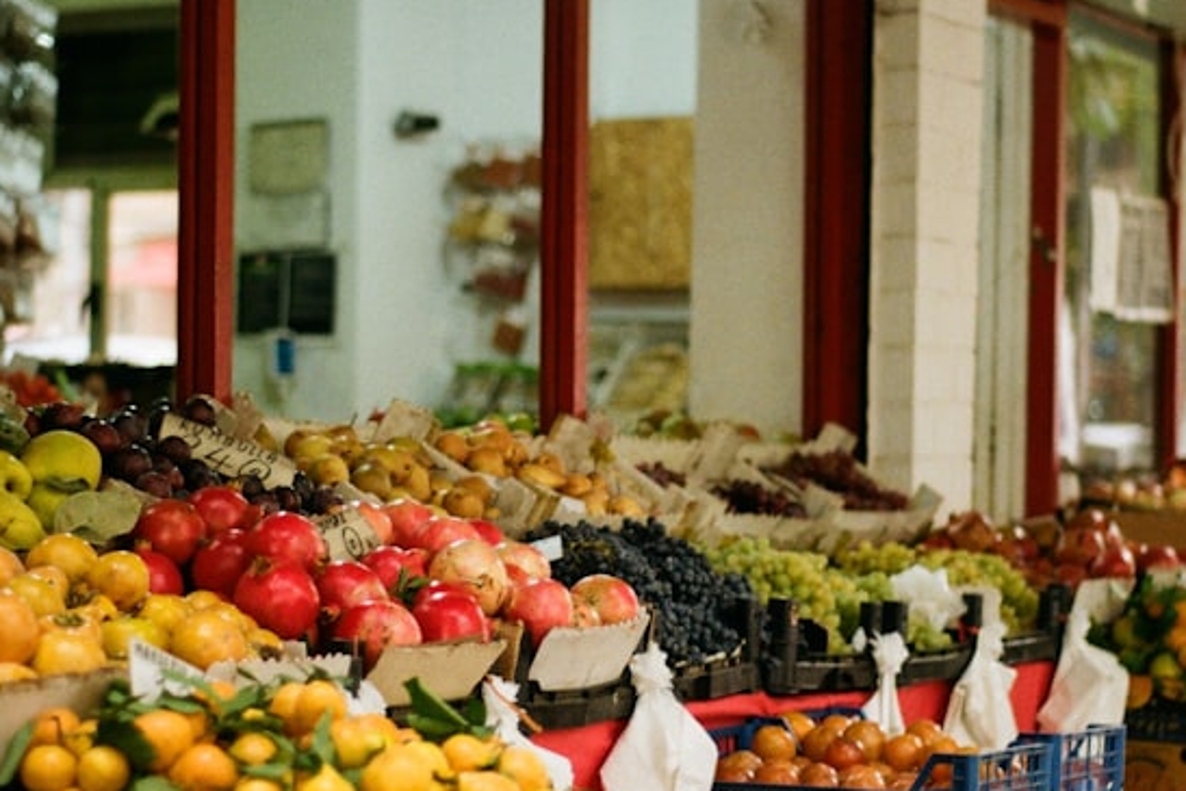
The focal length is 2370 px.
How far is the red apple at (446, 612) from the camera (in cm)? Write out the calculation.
Endpoints: (412, 615), (486, 615)
True span ≈ 13.5 cm
Apparent span = 486 − 412 = 74 px
Depth = focal length × true span / apparent span = 2370 × 13.5 / 74 = 432.4 cm
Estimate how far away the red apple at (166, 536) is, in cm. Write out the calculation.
Endpoints: (141, 514), (203, 543)
True span ≈ 13.2 cm
Apparent span = √((203 − 141)² + (543 − 514)²) = 68 px
Depth = focal length × true span / apparent span = 2370 × 13.2 / 68 = 460.1 cm
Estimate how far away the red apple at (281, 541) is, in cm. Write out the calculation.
Endpoints: (245, 534), (326, 555)
True span ≈ 15.6 cm
Apparent span = √((326 − 245)² + (555 − 534)²) = 84 px
Depth = focal length × true span / apparent span = 2370 × 15.6 / 84 = 440.1 cm
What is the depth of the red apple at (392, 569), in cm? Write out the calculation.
Endpoints: (377, 547), (413, 591)
True span ≈ 11.2 cm
Apparent span = √((413 − 377)² + (591 − 547)²) = 57 px
Depth = focal length × true span / apparent span = 2370 × 11.2 / 57 = 465.7 cm
